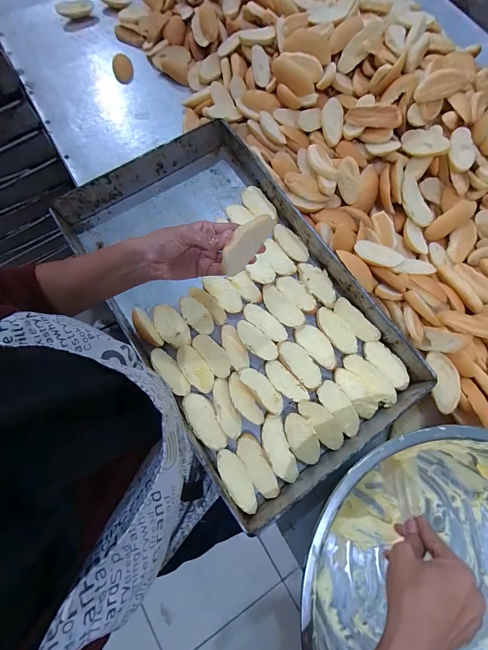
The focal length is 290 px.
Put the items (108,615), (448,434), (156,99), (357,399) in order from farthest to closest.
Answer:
(156,99), (357,399), (448,434), (108,615)

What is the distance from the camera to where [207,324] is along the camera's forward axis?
50.3cm

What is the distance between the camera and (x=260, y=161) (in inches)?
21.03

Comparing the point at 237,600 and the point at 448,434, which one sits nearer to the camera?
the point at 448,434

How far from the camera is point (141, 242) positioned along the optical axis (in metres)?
0.352

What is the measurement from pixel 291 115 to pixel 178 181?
253 millimetres

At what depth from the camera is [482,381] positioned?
0.462 meters

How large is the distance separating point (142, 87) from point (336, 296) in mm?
664

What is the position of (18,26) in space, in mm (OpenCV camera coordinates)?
(-549, -727, 710)

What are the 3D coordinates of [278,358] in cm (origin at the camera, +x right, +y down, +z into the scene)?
(5.9, 5.8, 49.6)

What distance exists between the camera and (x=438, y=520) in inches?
17.89

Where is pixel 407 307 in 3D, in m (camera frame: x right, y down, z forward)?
(0.272, -0.029, 0.485)

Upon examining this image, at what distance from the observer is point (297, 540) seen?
435mm

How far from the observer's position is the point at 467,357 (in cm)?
46.9

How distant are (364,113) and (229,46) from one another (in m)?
0.342

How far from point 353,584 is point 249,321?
425mm

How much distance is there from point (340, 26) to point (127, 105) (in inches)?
18.43

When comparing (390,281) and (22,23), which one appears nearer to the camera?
(390,281)

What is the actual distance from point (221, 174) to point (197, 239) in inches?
13.17

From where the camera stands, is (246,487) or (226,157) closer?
(246,487)

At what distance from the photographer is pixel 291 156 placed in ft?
1.848

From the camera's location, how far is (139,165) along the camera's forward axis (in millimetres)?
543

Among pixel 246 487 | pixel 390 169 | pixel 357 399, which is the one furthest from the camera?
pixel 390 169
